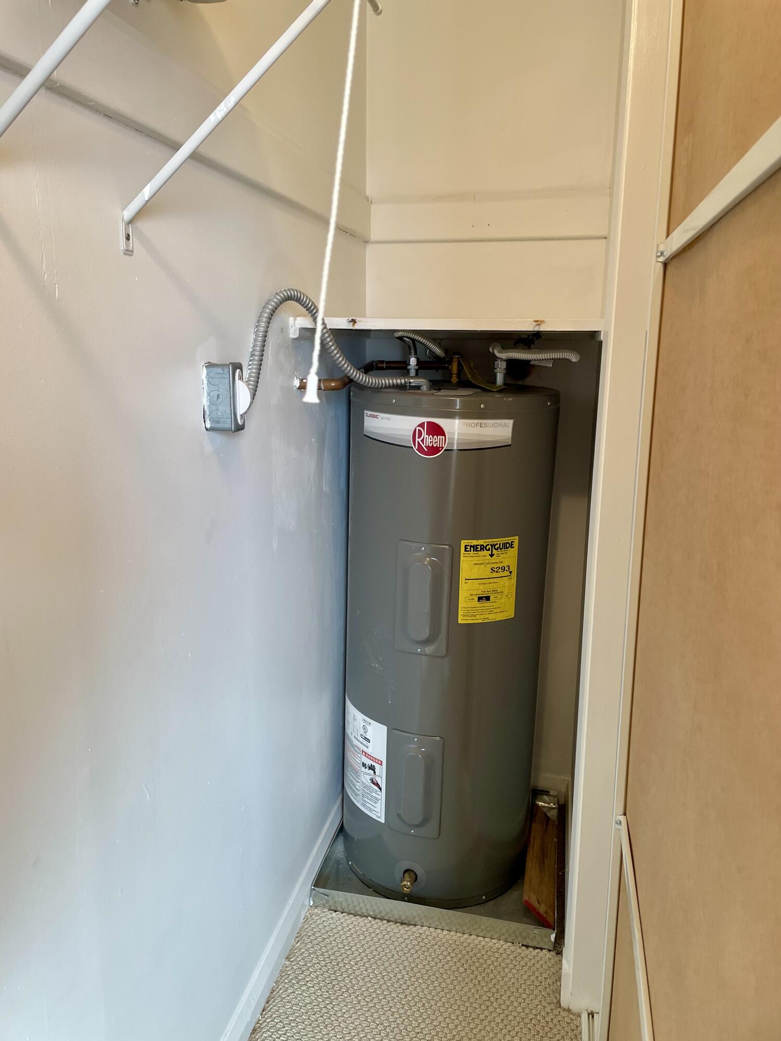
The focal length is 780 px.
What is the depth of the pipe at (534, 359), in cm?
180.9
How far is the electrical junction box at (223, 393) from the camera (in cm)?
122.6
